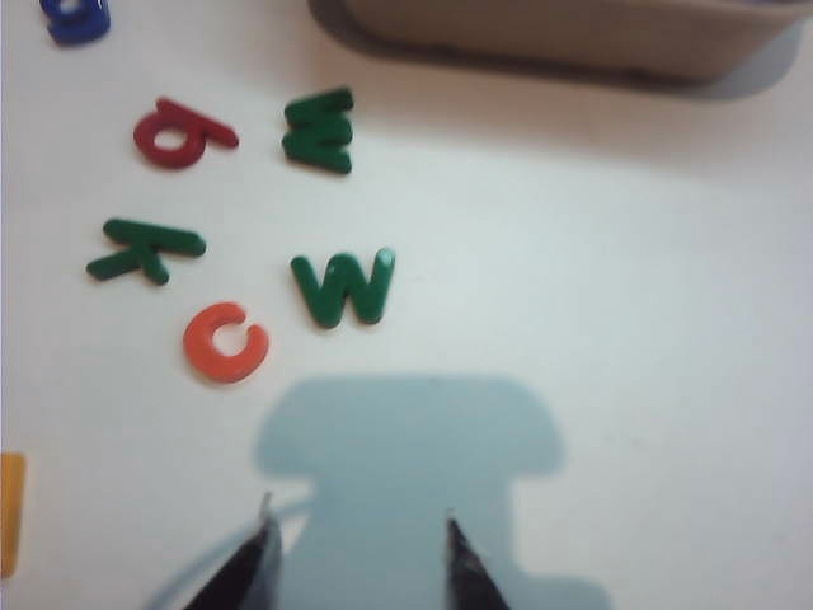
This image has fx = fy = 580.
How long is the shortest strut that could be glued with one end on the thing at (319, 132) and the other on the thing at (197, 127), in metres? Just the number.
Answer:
0.016
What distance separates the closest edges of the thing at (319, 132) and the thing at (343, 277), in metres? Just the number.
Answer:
0.032
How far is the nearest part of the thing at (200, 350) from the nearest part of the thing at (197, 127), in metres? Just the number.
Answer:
0.053
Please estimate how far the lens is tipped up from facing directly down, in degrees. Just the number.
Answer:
22
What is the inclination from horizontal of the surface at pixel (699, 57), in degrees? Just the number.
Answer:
71
